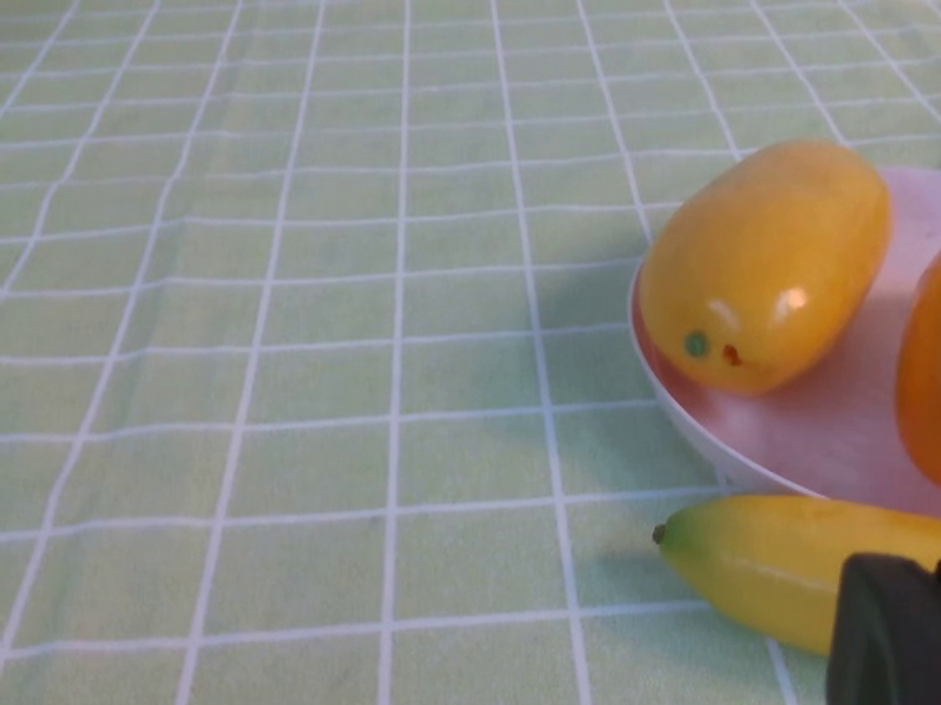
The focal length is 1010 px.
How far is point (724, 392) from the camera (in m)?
0.308
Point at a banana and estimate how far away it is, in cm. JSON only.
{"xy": [761, 556], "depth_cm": 23.3}
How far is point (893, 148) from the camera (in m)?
0.437
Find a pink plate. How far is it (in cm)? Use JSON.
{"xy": [816, 436], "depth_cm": 29.9}
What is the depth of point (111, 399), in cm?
32.4
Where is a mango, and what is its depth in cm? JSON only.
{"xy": [761, 268], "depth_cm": 26.8}
